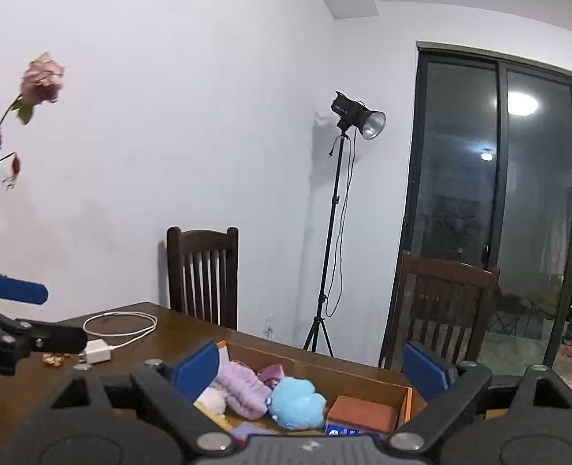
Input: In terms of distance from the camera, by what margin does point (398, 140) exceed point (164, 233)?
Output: about 0.88 m
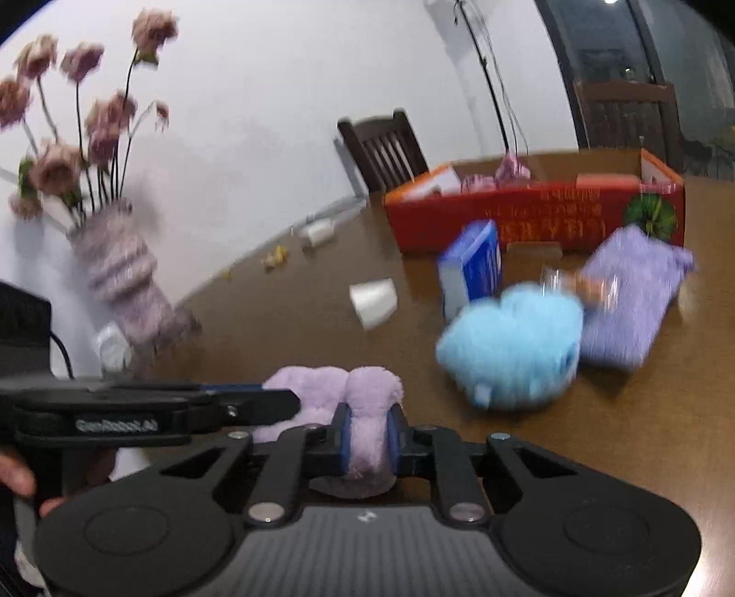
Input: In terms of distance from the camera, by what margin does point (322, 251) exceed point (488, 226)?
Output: about 0.29 m
